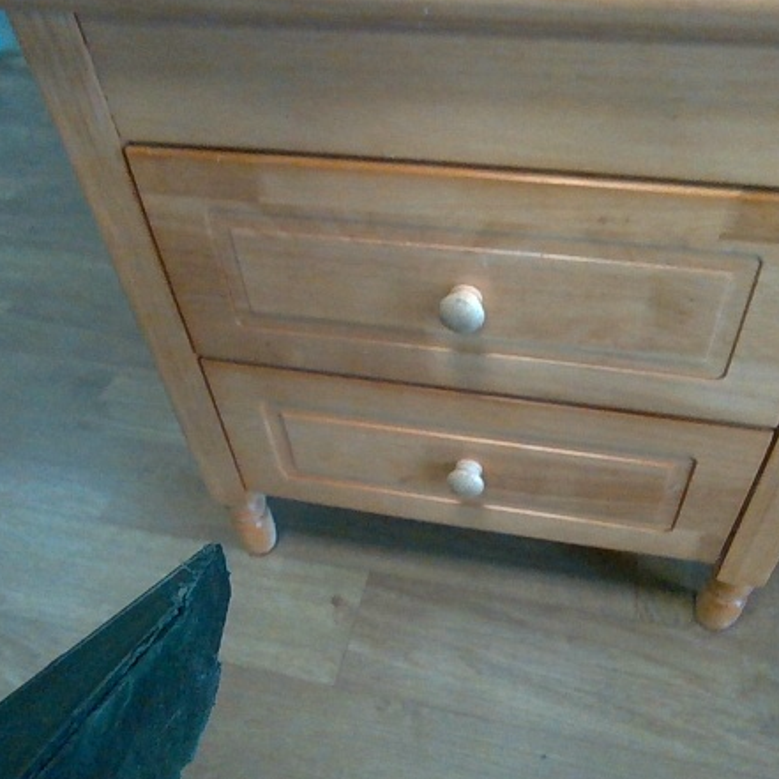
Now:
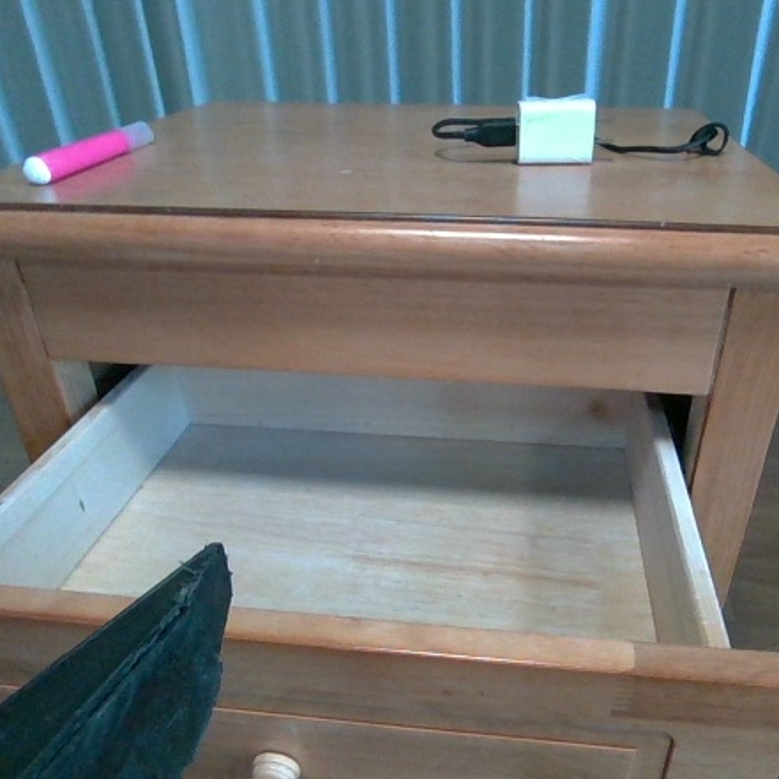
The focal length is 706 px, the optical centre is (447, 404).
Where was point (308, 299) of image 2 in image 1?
[410, 64]
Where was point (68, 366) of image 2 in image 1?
[140, 148]
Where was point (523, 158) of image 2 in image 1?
out of view
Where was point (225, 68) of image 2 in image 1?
out of view
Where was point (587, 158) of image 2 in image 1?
out of view
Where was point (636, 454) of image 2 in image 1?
hidden
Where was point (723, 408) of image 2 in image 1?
out of view
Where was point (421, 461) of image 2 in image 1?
hidden
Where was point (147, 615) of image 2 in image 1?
on the gripper
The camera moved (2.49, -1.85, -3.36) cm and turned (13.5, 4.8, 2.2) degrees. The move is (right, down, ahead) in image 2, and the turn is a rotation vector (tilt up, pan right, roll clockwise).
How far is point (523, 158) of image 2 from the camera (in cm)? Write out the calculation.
In image 1: out of view, so can't triangulate
Depth by eye ≈ 44.5 cm
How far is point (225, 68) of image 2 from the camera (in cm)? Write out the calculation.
In image 1: out of view, so can't triangulate
Depth by eye ≈ 158.5 cm
